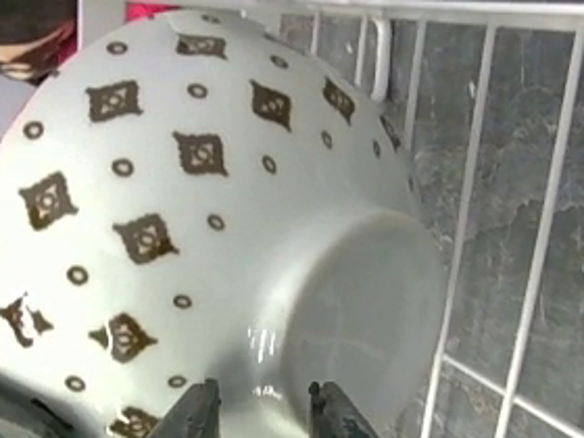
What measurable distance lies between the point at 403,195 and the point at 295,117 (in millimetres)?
28

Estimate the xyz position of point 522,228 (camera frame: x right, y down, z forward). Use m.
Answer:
(0.068, 0.003, 0.244)

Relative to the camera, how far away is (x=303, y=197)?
145 millimetres

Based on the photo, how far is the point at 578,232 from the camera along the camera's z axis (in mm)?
226

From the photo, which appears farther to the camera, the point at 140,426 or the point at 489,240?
the point at 489,240

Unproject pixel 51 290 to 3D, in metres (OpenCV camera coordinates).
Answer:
(-0.043, 0.013, 0.145)

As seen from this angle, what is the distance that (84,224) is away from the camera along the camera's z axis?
0.143 meters

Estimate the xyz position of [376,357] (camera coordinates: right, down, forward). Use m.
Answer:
(0.016, 0.027, 0.154)

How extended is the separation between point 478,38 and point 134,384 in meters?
0.167

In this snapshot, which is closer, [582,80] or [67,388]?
[67,388]

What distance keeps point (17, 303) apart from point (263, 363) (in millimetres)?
47

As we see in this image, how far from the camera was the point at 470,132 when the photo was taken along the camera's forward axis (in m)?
0.261

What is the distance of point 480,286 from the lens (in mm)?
260

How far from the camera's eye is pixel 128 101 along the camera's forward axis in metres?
0.148

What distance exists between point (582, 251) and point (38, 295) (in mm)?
148

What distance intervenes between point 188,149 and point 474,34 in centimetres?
14.5

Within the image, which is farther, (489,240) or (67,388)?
(489,240)

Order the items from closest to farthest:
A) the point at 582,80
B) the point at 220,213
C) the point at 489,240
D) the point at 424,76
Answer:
1. the point at 220,213
2. the point at 582,80
3. the point at 489,240
4. the point at 424,76

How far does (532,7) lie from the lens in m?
0.215

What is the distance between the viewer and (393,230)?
0.484 ft

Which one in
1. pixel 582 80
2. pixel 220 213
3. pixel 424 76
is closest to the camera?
pixel 220 213

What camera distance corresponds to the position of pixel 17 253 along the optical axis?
0.148 meters

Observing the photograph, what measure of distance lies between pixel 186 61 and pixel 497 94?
12.9 centimetres
